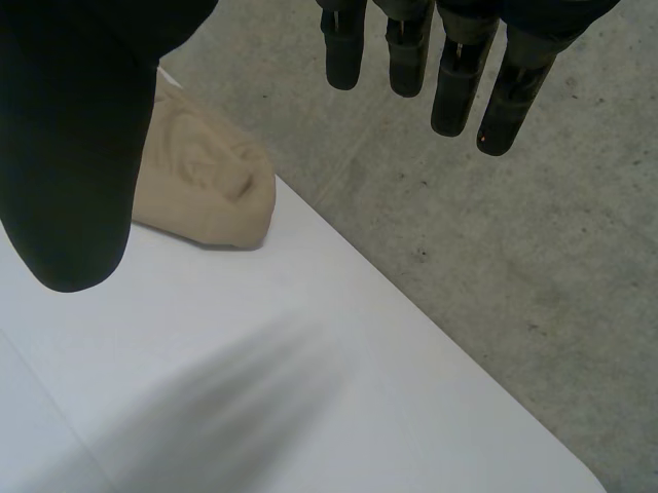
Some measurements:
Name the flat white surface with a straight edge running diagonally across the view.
A white tabletop
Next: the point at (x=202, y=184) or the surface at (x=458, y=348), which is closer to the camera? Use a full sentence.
Of the surface at (x=458, y=348) and the point at (x=202, y=184), the one nearer the lens is the point at (x=202, y=184).
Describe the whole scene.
A white tabletop fills the lower left of the view, with a tan fabric-like item on it and a soft shadow across its surface. Beyond the table's edge is a grey, speckled concrete floor. Dark gripper fingers reach in from the top and left.
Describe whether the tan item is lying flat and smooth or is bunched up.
The tan item looks bunched or folded, with creases on its surface.
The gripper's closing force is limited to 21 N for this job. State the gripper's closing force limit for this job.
21 N
